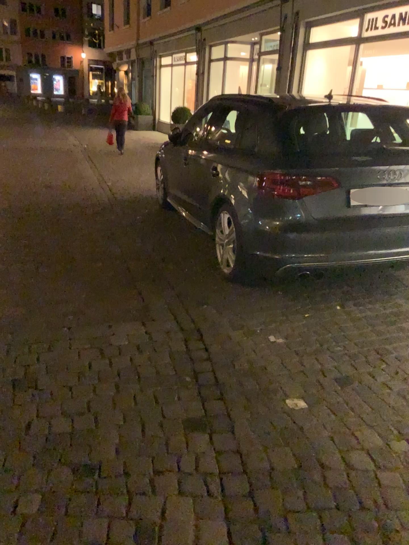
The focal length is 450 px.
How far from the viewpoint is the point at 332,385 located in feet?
7.56

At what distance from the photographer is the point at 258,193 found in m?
3.04

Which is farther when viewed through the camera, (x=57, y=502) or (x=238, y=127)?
(x=238, y=127)

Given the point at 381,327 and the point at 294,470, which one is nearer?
the point at 294,470

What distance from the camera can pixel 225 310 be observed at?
3.08m

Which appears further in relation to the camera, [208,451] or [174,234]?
[174,234]

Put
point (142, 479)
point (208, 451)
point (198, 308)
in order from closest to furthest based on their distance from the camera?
point (142, 479), point (208, 451), point (198, 308)

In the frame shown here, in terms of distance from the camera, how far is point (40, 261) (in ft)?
12.3

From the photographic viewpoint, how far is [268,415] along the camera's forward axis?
208 cm

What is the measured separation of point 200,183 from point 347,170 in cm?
157

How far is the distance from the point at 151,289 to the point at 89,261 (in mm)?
774

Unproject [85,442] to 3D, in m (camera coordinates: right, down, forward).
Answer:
(-0.48, 0.72, 1.84)

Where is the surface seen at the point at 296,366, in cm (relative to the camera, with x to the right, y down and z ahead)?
(50, 54, 247)

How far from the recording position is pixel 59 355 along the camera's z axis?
96.0 inches

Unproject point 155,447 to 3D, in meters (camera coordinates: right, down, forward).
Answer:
(-0.20, 0.74, 1.85)

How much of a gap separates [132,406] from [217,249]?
76.2 inches

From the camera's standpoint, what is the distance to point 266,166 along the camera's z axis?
305 centimetres

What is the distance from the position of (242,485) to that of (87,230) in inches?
140

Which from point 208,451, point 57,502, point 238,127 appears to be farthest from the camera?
point 238,127

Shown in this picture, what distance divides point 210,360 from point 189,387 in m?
0.28

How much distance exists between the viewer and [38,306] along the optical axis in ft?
9.74

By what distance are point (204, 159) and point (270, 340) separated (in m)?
1.88

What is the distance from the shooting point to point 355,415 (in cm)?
209
